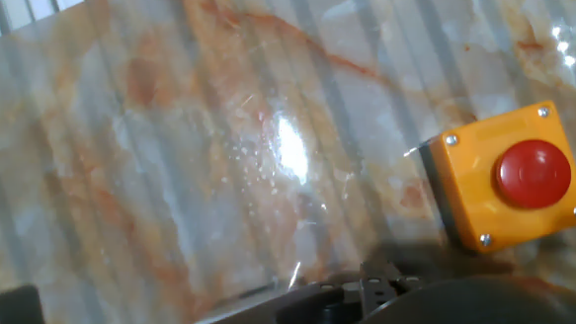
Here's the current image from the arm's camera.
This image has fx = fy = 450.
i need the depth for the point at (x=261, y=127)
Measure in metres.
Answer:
0.347 metres
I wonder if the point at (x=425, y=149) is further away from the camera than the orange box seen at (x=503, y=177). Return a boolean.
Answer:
true
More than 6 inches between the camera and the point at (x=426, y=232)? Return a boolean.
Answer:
true
